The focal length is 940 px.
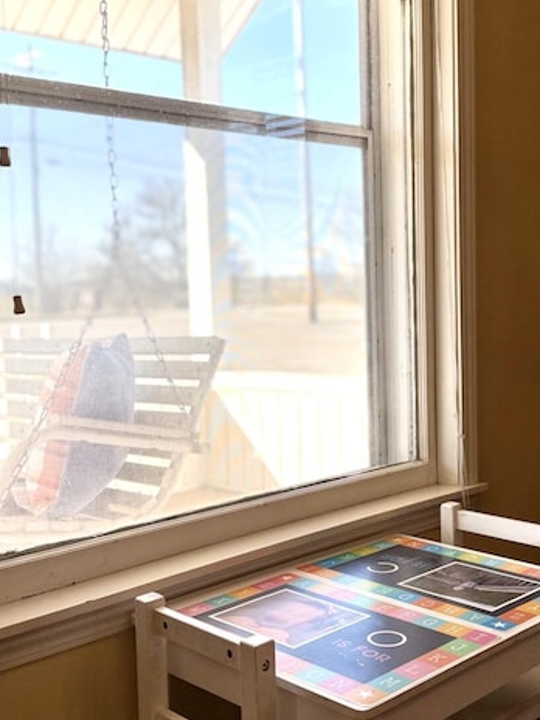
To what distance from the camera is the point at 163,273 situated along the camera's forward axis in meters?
2.21

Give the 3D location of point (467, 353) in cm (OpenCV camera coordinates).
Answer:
(52, -2, 242)

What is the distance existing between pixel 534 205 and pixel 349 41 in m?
0.71

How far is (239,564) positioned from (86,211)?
0.81 m

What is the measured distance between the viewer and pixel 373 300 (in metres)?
2.44

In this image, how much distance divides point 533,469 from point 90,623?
4.82ft

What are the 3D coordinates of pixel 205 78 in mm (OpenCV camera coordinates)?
(-141, -625, 2098)

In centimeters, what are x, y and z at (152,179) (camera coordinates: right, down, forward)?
(-25, -39, 207)

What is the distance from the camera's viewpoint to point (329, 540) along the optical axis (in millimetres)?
2111

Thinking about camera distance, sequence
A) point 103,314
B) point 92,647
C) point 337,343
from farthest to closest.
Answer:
point 337,343
point 103,314
point 92,647

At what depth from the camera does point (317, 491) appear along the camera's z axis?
2194mm

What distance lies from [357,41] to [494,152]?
1.55 feet

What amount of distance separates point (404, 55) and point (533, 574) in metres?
1.32

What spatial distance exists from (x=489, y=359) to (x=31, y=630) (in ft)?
4.68

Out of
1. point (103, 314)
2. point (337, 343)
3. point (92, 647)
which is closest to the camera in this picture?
point (92, 647)

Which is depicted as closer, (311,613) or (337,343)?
(311,613)

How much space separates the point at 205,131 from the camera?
2.09 meters

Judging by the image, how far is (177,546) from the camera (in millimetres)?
1919

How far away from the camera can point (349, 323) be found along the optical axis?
2.42 m

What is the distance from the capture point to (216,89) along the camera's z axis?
2.11 m

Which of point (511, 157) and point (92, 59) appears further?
point (511, 157)

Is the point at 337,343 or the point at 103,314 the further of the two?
the point at 337,343

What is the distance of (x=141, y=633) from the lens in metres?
1.66
